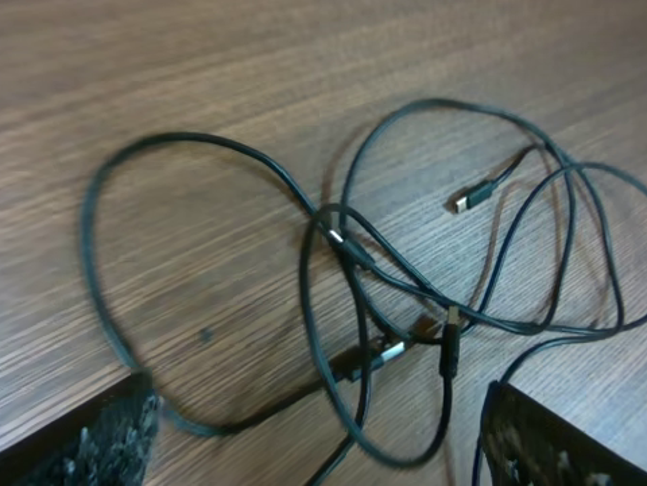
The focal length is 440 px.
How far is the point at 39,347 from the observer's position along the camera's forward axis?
149 millimetres

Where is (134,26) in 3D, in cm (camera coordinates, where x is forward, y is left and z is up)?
(17.9, 7.8, 8.9)

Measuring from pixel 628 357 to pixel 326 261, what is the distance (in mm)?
204

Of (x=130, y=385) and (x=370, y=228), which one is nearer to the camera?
(x=130, y=385)

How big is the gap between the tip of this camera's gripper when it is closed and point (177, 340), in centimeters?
8.9

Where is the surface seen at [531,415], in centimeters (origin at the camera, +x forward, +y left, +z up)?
(7.5, -3.6, -3.0)

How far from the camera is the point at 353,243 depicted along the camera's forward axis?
0.642 ft

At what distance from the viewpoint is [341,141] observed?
20.8 cm

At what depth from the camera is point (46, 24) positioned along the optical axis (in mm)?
166

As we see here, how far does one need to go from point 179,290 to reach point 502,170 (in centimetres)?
18.4

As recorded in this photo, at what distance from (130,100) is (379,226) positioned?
0.392 feet

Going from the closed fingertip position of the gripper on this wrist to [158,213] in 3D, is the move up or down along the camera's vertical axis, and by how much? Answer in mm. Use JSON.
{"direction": "up", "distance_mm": 45}

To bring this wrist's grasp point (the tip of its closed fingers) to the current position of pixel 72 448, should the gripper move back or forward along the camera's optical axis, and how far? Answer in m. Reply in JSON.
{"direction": "back", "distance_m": 0.031}

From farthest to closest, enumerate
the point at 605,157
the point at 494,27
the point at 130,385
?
the point at 605,157 > the point at 494,27 > the point at 130,385

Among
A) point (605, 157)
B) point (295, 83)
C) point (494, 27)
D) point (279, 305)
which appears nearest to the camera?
point (279, 305)

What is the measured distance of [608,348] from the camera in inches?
10.05

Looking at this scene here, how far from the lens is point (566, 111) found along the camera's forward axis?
27.6 cm

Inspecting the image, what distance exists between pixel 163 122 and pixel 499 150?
179 millimetres

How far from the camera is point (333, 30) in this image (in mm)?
217

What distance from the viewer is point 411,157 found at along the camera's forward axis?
22.3 cm

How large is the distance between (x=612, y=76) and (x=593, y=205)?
104 mm

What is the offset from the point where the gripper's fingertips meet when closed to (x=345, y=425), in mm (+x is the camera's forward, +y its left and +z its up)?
(89, -10, -43)

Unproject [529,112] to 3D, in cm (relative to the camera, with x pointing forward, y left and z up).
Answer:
(26.3, -12.4, 7.9)

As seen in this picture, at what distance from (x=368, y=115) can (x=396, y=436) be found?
0.497 ft

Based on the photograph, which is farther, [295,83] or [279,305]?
[295,83]

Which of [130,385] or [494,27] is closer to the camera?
[130,385]

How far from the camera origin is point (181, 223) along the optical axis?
0.173 metres
